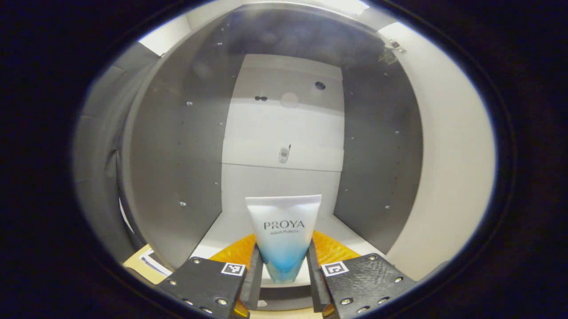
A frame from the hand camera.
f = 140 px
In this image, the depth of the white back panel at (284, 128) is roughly 34.4 cm.
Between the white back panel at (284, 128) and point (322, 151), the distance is 12.1 cm.
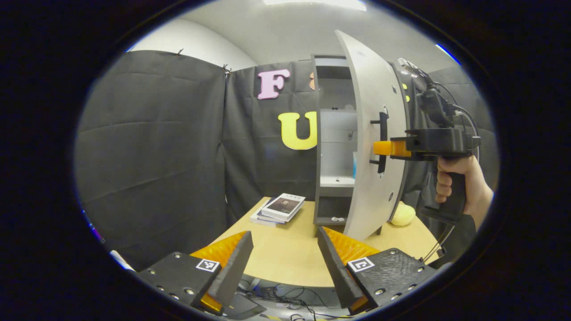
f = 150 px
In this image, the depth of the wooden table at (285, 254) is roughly 54.0 cm.
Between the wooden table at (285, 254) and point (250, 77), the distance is 150.9 cm.
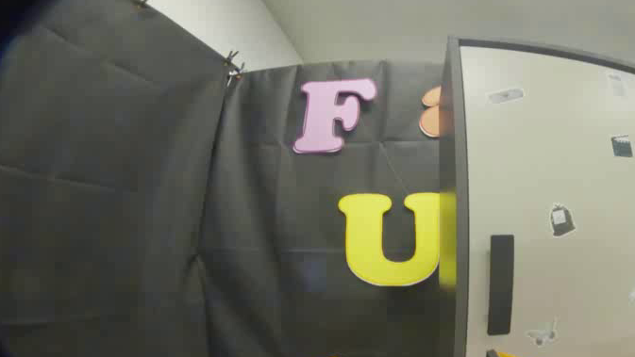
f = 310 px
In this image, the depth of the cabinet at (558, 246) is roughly 29.2 cm.
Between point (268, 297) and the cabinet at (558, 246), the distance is 87.4 cm.
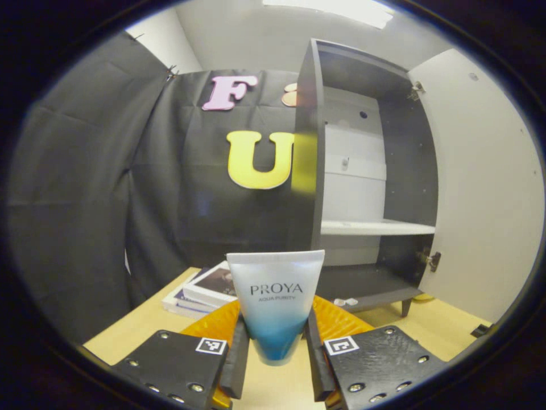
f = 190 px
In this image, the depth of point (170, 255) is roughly 19.1 cm.
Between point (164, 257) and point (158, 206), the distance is 7.2 cm.
